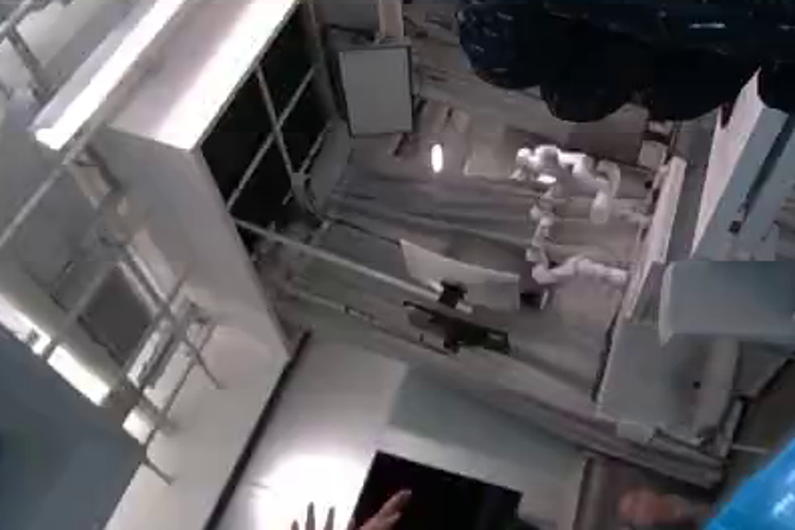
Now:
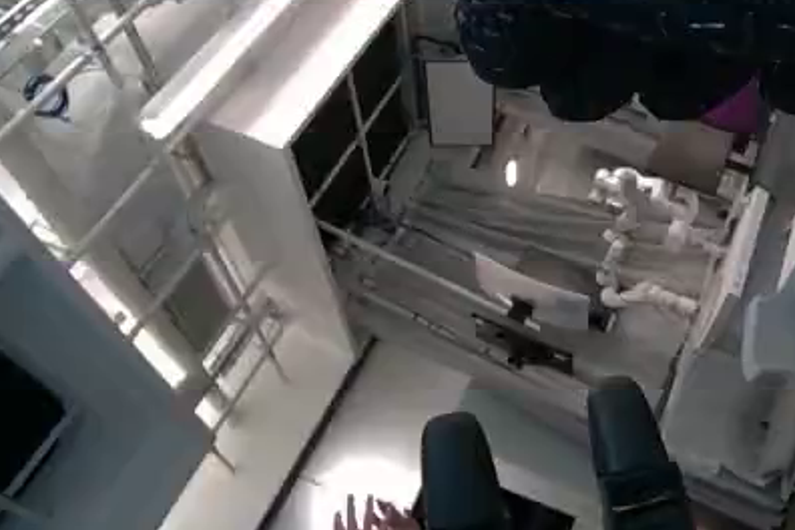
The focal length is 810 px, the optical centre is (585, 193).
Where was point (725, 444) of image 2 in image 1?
[660, 407]
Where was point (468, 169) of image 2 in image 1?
[391, 157]
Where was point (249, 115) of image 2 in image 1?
[154, 118]
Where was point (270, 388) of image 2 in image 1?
[201, 394]
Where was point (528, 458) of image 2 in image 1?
[472, 439]
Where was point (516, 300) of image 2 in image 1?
[447, 284]
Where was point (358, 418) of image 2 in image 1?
[296, 417]
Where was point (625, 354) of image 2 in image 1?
[560, 329]
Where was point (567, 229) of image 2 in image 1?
[494, 210]
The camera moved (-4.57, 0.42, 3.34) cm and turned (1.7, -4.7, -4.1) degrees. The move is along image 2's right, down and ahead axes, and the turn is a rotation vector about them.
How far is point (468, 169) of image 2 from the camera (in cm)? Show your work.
Same point in image 1: (391, 157)
Lens distortion: small
Without the rotation = (391, 157) rotated by (-1.7, 4.7, 4.1) degrees = (462, 170)
Disparity in x = 462 - 468 = -6 px, too small to triangulate
Depth ≈ 495.6 cm
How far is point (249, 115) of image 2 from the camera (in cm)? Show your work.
Same point in image 1: (154, 118)
Lens distortion: small
Without the rotation = (154, 118) rotated by (-1.7, 4.7, 4.1) degrees = (242, 118)
Disparity in x = 242 - 249 = -7 px, too small to triangulate
Depth ≈ 306.1 cm
